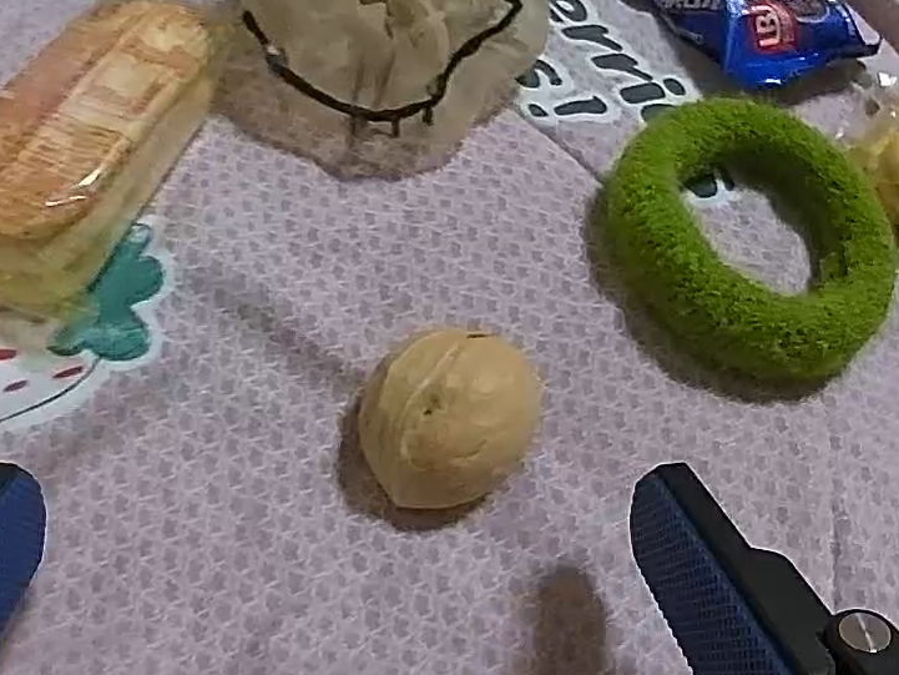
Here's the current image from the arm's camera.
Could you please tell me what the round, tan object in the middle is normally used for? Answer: It is normally cracked open so that the kernel inside can be eaten.
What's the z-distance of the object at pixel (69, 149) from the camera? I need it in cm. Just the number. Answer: 14.8
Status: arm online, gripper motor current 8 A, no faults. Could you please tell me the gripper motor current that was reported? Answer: It is 8 A.
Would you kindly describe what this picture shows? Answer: A walnut sits on a pale patterned cloth between two blue and black gripper fingers, with a fuzzy green ring, a blue packet, a sheer bag-like item and a wrapped bread-like item around it.
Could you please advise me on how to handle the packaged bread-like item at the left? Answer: Hold it gently by its sides so that it doesn't get squashed.
